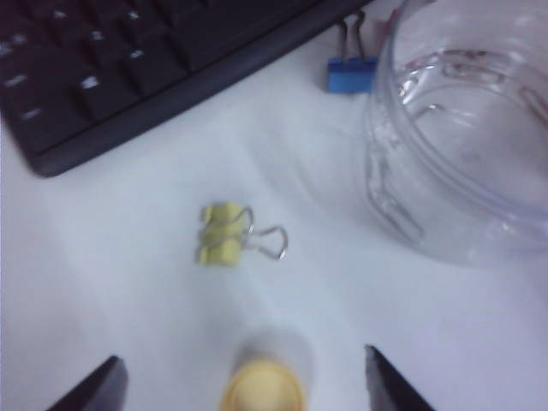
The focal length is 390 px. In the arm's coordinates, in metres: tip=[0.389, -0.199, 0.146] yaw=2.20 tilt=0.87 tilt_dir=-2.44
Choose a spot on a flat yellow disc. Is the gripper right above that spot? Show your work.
Flat yellow disc: at (263, 390)
Going straight down, the gripper lands at: (269, 360)
Offset right in the image ~ -0.002 m
Offset up in the image ~ -0.011 m
Image right, in the arm's axes = (cos(yaw), sin(yaw)) = (cos(2.20), sin(2.20)) = (-0.589, 0.808)
Image up, in the arm's axes = (-sin(yaw), cos(yaw)) = (-0.808, -0.589)
Move = offset right * image right + offset up * image up = -0.002 * (-0.589, 0.808) + (-0.011) * (-0.808, -0.589) = (0.010, 0.005) m
Target = tip + move = (0.389, -0.199) + (0.010, 0.005) = (0.399, -0.194) m
Distance to move = sqrt(0.010**2 + 0.005**2) = 0.011 m
Lined up (within 0.02 m)? 0.011 < 0.02, so yes
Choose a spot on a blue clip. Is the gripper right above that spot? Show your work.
Blue clip: at (349, 74)
Going straight down, the gripper lands at: (269, 360)
Offset right in the image ~ 0.036 m
Offset up in the image ~ 0.129 m
Image right, in the arm's axes = (cos(yaw), sin(yaw)) = (cos(2.20), sin(2.20)) = (-0.589, 0.808)
Image up, in the arm's axes = (-sin(yaw), cos(yaw)) = (-0.808, -0.589)
Move = offset right * image right + offset up * image up = 0.036 * (-0.589, 0.808) + 0.129 * (-0.808, -0.589) = (-0.125, -0.047) m
Target = tip + move = (0.389, -0.199) + (-0.125, -0.047) = (0.264, -0.246) m
Distance to move = sqrt((-0.125)**2 + (-0.047)**2) = 0.134 m
Lined up (within 0.02 m)? 0.134 >= 0.02, so no
